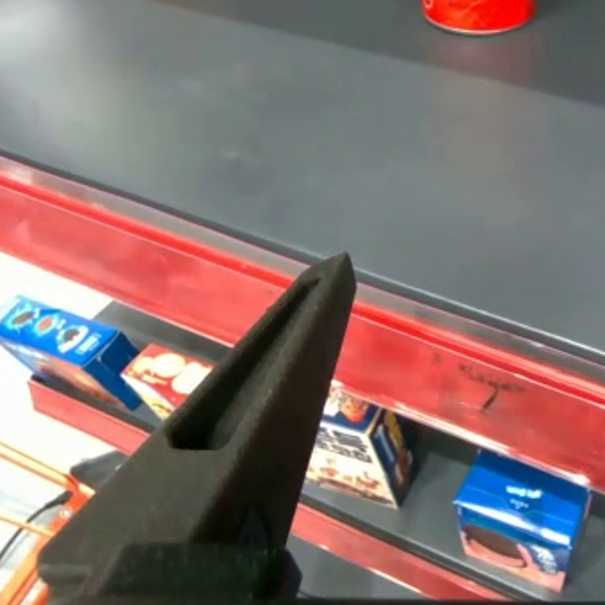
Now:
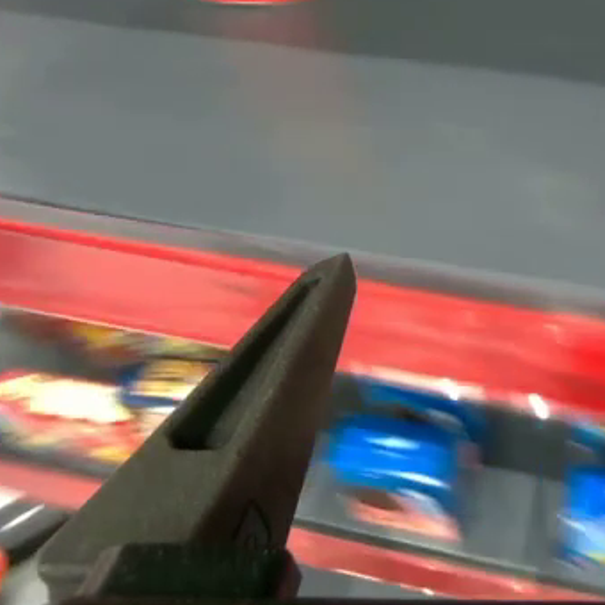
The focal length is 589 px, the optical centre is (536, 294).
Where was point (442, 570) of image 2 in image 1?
out of view
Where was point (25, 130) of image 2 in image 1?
[268, 165]
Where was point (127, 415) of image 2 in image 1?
hidden
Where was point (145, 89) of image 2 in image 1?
[381, 127]
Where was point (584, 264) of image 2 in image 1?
out of view
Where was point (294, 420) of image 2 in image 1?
on the gripper
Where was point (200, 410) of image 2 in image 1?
on the gripper
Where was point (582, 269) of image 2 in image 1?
out of view
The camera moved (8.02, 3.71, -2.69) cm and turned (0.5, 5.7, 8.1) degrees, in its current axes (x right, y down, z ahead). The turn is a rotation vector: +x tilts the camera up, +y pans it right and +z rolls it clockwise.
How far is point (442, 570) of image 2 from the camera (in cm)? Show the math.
In image 1: out of view, so can't triangulate
Depth by eye ≈ 52.0 cm
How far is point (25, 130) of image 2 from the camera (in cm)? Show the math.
In image 1: (268, 165)
Lens distortion: small
With the camera's turn undone = (268, 165) rotated by (-0.5, -5.7, -8.1) degrees = (178, 209)
Shift in x = 178 − 25 = 153 px
Pixels from centre = 178 − 536 = -358 px
Depth = (focal length × move right − pixels from centre × move ahead) ÷ shift = (589 × 8.02 − (-358) × (-2.69)) ÷ 153 = (4723.78 − 963.02) ÷ 153 = 3760.76 ÷ 153 = 24.6 cm
